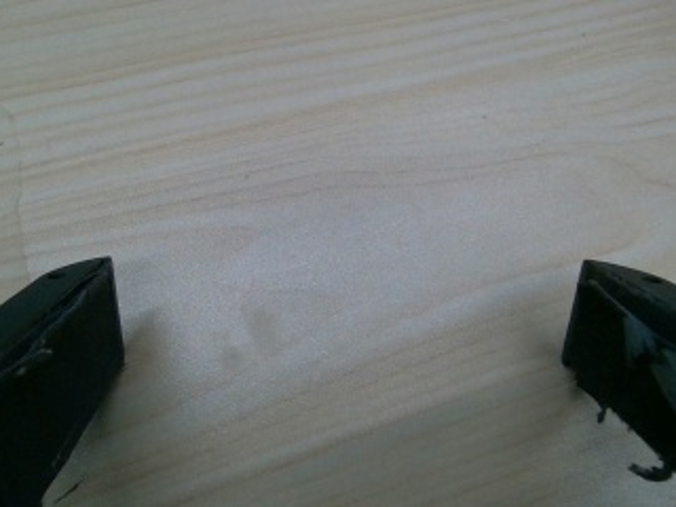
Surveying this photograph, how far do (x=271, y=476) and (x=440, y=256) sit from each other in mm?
59

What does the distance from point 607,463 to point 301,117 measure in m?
0.104

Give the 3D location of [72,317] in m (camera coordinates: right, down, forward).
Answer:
(-0.041, 0.010, 0.068)

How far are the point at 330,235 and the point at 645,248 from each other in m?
0.074

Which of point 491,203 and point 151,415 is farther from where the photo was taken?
point 491,203

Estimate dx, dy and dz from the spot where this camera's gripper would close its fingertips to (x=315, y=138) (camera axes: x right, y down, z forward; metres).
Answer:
(-0.007, -0.038, 0.006)

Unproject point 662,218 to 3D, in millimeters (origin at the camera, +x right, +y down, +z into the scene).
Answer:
(78, -8, 117)

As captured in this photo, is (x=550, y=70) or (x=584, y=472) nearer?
(x=584, y=472)

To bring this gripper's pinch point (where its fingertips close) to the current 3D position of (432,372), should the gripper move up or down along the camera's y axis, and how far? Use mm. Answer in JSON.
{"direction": "down", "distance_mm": 17}

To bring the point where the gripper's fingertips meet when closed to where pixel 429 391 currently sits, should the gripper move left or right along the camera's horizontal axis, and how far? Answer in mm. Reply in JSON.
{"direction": "right", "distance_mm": 18}

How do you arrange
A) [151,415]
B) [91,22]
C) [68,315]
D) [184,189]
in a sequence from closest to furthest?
[68,315] → [151,415] → [184,189] → [91,22]

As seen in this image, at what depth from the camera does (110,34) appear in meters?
0.131

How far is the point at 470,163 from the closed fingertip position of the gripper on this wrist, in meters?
0.045

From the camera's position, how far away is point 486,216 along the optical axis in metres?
0.114

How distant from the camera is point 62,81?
4.81 inches

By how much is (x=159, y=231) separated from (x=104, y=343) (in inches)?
1.39

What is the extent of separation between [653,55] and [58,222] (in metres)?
0.170

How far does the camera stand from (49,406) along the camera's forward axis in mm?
63

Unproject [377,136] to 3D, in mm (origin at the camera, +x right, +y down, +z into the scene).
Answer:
(10, -31, 121)

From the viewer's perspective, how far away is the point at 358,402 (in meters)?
0.093

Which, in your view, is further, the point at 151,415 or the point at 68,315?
the point at 151,415

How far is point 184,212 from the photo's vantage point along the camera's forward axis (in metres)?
0.108

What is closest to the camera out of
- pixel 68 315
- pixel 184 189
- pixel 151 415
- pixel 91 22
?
pixel 68 315

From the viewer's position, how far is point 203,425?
0.089 m

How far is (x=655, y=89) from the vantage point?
13.4cm

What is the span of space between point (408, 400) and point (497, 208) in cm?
5.2

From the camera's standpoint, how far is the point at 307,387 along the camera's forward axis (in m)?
0.094
